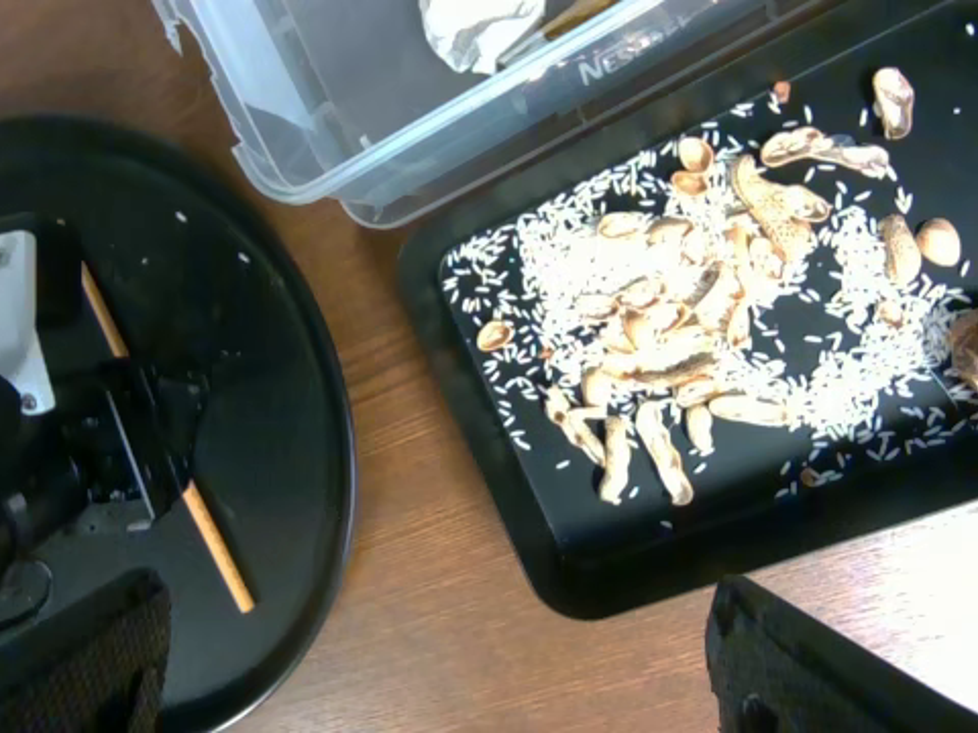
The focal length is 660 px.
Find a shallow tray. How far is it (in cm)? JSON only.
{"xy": [610, 556], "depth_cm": 31.5}
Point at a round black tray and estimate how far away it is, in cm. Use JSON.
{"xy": [202, 284], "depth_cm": 35.2}
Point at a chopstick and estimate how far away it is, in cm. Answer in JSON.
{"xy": [106, 328], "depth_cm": 36.9}
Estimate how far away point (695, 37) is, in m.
0.281
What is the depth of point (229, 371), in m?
0.354
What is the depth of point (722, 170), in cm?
28.5
